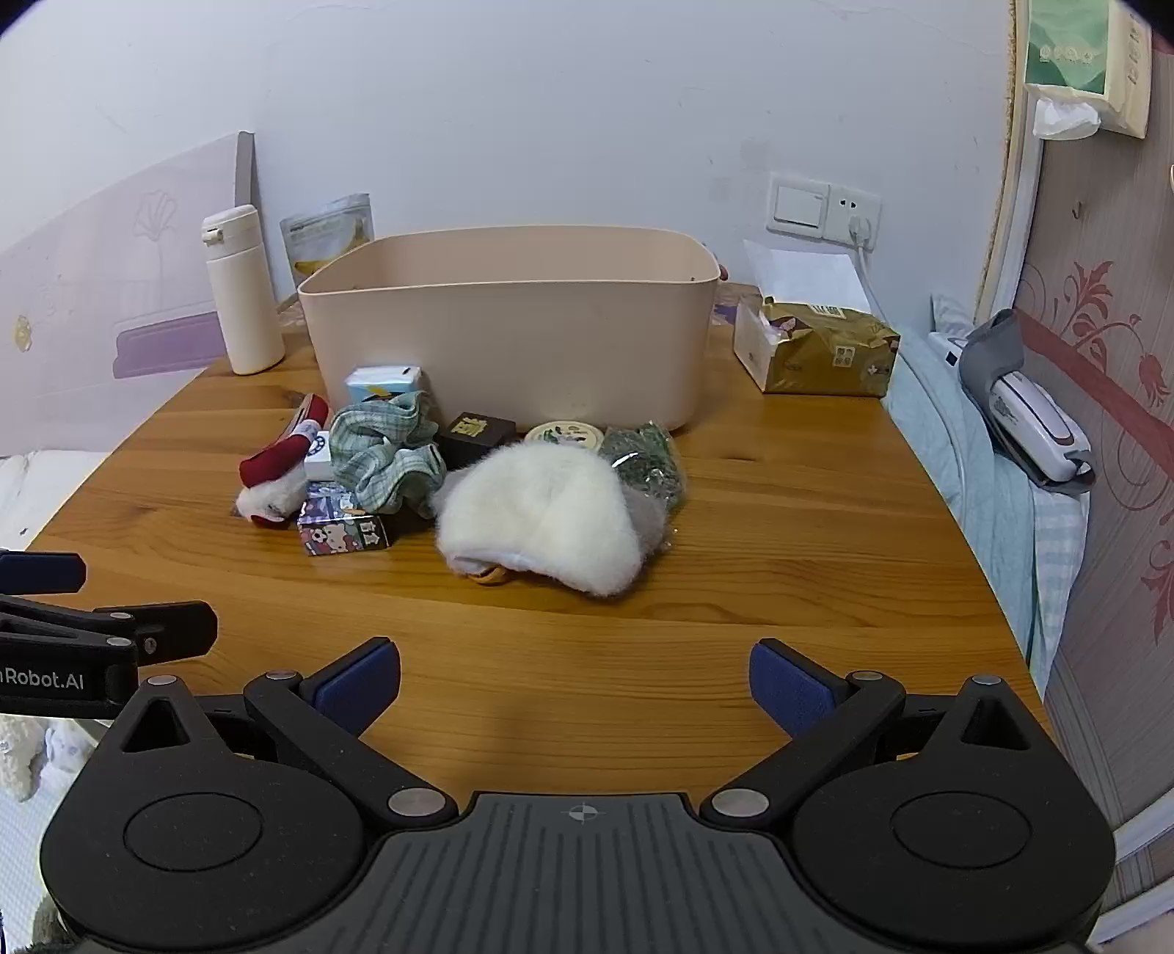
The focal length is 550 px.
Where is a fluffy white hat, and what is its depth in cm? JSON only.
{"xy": [539, 525], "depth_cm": 25.6}
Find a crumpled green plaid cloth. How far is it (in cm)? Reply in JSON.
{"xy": [381, 459], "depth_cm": 27.7}
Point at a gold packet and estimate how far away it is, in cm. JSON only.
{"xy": [829, 352], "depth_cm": 42.2}
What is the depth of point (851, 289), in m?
0.459
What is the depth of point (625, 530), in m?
0.254
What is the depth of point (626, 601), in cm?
27.1
